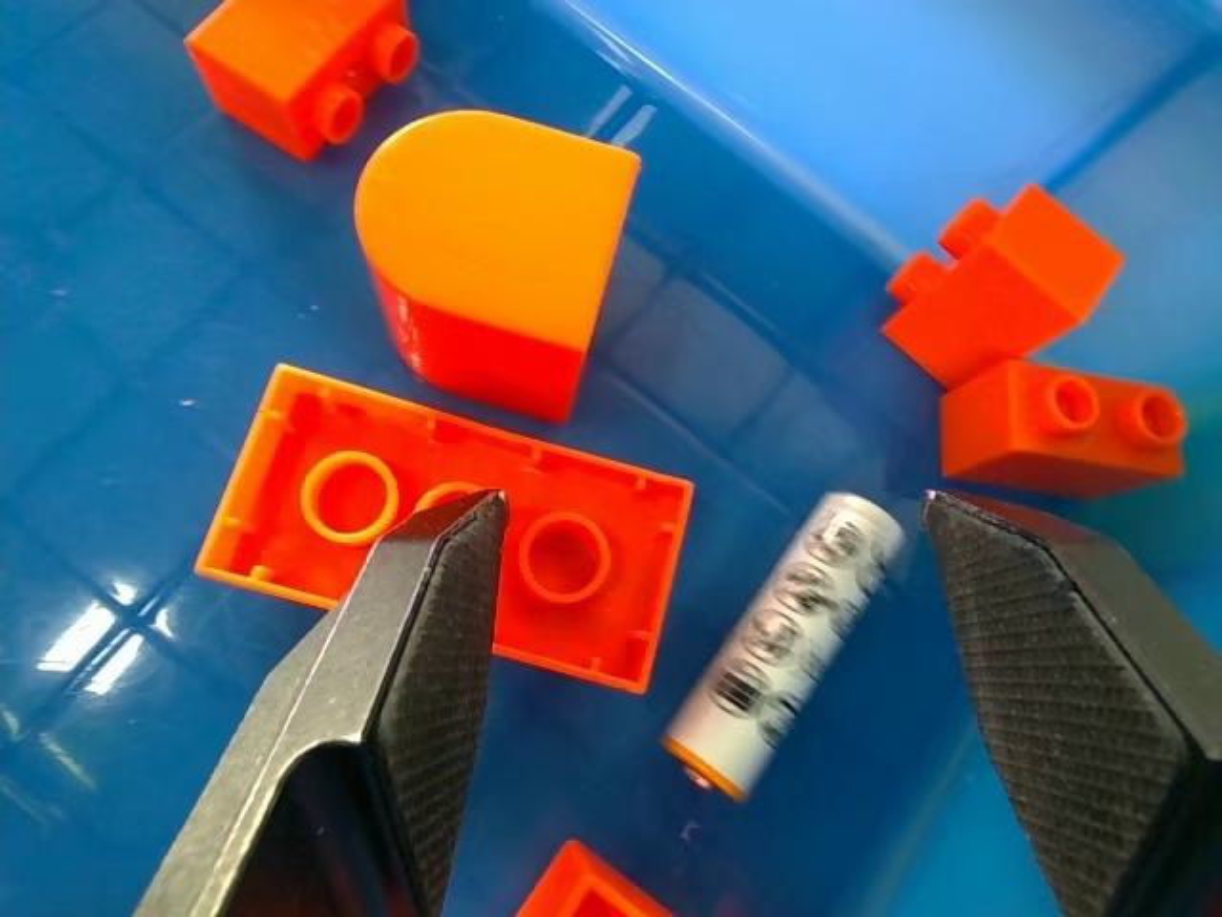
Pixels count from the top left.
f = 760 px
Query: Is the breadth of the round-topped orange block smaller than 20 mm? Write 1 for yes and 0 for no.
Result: 0
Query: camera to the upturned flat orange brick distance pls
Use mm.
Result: 118 mm
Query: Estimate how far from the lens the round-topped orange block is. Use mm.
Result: 109 mm
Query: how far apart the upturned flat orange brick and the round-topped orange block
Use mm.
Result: 32 mm
